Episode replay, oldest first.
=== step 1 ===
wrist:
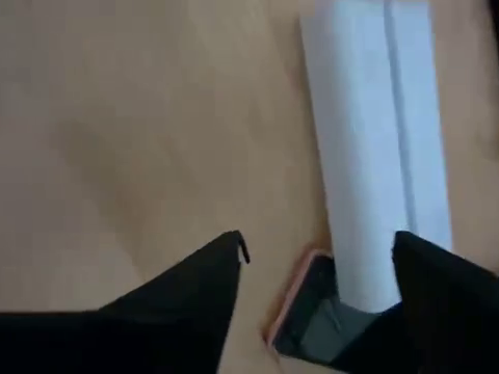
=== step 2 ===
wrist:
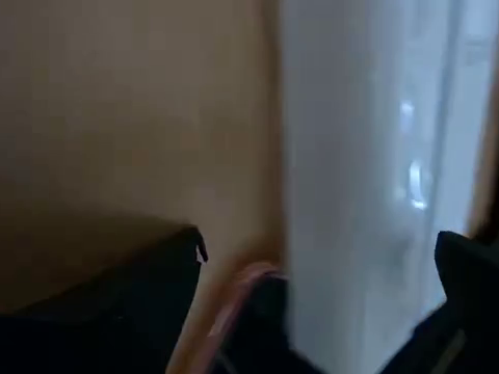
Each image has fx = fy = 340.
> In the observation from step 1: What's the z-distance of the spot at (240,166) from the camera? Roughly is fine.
206mm
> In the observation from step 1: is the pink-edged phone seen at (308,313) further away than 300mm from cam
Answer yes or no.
No
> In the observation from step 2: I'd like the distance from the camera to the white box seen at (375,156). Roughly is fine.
96mm
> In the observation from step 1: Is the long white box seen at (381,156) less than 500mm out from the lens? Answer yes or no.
Yes
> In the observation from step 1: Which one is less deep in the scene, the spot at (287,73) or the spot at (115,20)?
The spot at (115,20)
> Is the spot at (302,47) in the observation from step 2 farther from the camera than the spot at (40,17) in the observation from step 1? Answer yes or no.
No
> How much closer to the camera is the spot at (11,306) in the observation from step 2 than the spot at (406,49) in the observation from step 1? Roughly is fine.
120mm
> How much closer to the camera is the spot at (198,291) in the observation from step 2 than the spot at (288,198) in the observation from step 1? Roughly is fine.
104mm
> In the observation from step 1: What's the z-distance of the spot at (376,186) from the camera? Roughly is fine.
199mm
